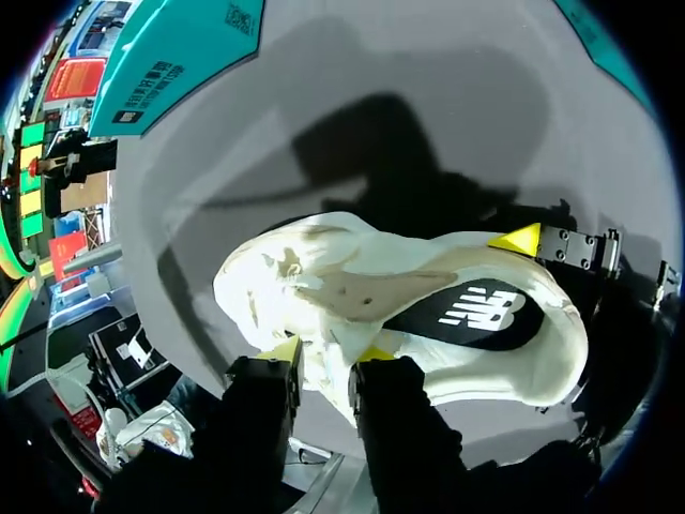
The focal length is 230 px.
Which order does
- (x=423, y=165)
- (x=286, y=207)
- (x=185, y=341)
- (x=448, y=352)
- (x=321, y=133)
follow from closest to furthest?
(x=448, y=352) < (x=423, y=165) < (x=321, y=133) < (x=286, y=207) < (x=185, y=341)

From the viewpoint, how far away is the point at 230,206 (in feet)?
0.776

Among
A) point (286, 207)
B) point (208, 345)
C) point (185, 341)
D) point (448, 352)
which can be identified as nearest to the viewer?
point (448, 352)

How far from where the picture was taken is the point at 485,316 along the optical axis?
0.122 m

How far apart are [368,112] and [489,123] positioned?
0.099m

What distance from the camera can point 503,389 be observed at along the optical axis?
0.087m

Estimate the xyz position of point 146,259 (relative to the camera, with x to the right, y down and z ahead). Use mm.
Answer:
(-432, 8, 386)

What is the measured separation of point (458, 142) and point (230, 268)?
208 millimetres

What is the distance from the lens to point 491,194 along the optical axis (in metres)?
0.138

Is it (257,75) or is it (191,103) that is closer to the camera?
(257,75)

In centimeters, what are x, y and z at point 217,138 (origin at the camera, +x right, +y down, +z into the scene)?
(-14.1, -14.2, 22.1)

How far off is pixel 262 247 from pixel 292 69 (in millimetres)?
180

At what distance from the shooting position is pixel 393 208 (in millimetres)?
173

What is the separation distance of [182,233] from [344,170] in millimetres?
271

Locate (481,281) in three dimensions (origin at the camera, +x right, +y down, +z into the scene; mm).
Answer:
(91, 15, 120)

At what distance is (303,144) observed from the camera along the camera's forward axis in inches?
7.30

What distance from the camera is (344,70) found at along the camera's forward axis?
0.151 m

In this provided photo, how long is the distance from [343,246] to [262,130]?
15.7 cm

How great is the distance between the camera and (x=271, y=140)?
196 mm

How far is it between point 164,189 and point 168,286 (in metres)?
0.190

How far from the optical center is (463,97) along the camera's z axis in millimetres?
123

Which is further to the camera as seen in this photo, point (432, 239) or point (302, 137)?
point (302, 137)
